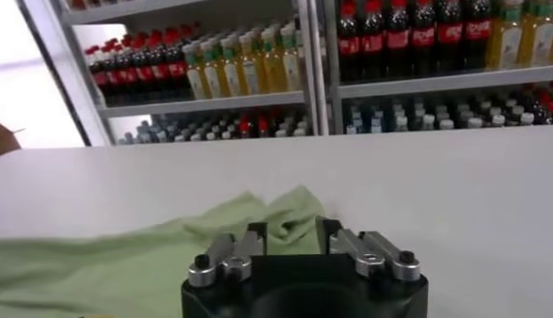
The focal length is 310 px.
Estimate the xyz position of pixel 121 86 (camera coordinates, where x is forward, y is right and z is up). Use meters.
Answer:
(1.227, -0.600, 0.283)

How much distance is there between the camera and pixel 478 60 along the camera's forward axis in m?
0.87

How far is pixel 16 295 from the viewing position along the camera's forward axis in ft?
1.03

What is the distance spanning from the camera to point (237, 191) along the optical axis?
41.8 cm

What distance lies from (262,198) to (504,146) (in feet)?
1.05

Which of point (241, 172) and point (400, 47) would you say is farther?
point (400, 47)

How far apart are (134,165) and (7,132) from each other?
2525 mm

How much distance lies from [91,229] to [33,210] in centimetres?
14.7

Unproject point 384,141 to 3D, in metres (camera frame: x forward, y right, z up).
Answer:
(0.466, 0.163, 0.026)

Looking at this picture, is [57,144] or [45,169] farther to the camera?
[57,144]

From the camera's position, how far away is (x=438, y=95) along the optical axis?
1108mm

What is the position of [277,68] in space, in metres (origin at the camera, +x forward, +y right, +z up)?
(1.035, 0.006, 0.300)

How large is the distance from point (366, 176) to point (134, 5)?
1033mm

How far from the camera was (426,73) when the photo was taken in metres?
0.92

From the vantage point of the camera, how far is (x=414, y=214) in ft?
1.05

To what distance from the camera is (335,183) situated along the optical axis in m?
0.39

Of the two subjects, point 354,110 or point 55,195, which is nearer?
point 55,195

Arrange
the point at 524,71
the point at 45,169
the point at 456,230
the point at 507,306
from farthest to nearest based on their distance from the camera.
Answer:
the point at 524,71 → the point at 45,169 → the point at 456,230 → the point at 507,306

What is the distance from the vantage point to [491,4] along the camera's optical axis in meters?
0.85

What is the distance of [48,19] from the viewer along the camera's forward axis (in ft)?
6.24

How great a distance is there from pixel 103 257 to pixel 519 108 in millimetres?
1147

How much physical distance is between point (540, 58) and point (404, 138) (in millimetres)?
676

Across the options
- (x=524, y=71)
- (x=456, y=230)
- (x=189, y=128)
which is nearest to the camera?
(x=456, y=230)
